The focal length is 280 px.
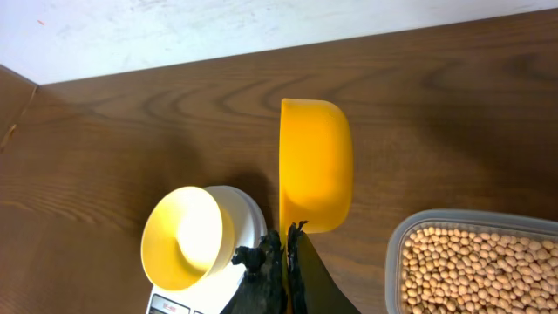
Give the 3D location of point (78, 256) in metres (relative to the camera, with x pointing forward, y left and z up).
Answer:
(0.498, 0.351, -0.180)

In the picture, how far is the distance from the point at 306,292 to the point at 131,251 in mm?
479

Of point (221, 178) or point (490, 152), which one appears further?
point (221, 178)

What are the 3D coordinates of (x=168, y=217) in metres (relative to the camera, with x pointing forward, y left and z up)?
(0.369, 0.141, -0.081)

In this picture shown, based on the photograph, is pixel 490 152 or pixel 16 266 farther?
pixel 16 266

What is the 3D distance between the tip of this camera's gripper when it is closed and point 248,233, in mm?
258

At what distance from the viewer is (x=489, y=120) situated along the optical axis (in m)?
0.32

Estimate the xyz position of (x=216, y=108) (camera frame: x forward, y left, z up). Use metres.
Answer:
(0.501, 0.106, 0.083)

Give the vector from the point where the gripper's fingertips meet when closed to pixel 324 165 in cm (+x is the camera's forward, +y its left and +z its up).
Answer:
(1.4, -1.9, 3.1)

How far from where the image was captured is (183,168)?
47.9 cm

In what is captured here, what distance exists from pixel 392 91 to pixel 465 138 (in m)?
0.11

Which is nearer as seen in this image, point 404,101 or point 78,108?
point 404,101

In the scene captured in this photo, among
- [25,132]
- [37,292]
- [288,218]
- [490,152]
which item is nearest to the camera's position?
[288,218]

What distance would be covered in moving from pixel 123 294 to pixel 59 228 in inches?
9.33

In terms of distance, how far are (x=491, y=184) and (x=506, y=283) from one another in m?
0.11

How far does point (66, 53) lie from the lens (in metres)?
0.65

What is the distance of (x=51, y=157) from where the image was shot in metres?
0.66

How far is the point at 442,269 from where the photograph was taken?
0.24 m

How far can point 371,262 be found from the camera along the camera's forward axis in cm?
31.4

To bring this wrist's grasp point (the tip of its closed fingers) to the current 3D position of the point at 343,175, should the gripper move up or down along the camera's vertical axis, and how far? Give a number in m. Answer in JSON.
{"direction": "up", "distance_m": 0.027}

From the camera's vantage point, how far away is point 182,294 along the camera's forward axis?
0.36 m

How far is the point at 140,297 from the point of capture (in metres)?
0.41

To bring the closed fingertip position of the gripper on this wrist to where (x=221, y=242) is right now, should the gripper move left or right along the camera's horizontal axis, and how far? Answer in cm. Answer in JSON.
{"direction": "left", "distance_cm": 5.9}

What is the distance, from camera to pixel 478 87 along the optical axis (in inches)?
13.39

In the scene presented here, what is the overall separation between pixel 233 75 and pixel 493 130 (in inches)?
15.69

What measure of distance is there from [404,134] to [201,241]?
290 millimetres

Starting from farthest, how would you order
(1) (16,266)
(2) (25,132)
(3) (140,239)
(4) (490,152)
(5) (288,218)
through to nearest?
(2) (25,132)
(1) (16,266)
(3) (140,239)
(4) (490,152)
(5) (288,218)
